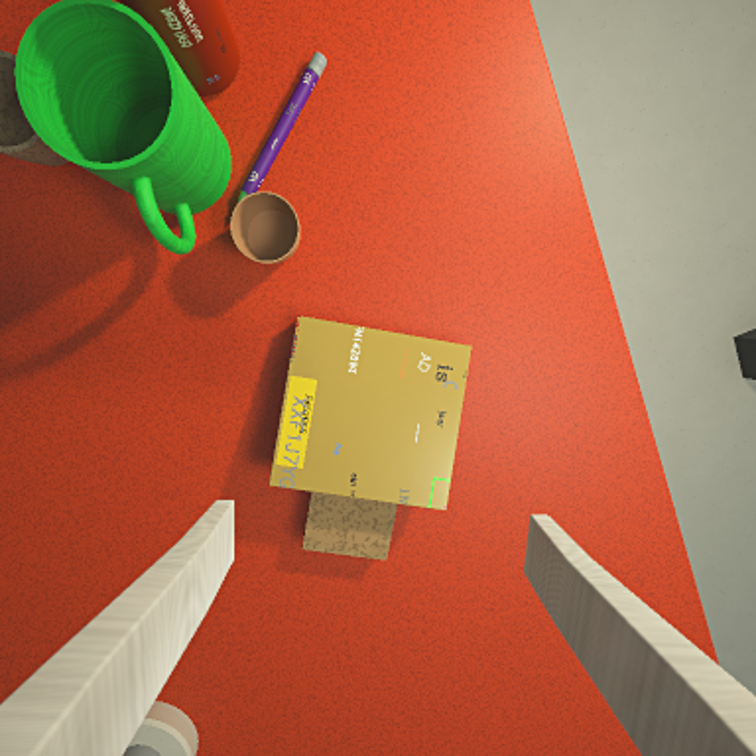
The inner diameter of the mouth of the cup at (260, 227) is 45 mm.
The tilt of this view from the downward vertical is 11°.
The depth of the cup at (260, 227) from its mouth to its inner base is 36 mm.
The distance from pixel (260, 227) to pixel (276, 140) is 61 mm.
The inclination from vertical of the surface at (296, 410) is 79°.
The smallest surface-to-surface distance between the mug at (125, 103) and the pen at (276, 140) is 11 mm.
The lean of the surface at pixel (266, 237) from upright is 90°.
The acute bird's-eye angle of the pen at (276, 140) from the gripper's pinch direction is 61°.
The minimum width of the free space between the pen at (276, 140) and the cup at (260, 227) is 7 mm.
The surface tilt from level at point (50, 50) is 90°.
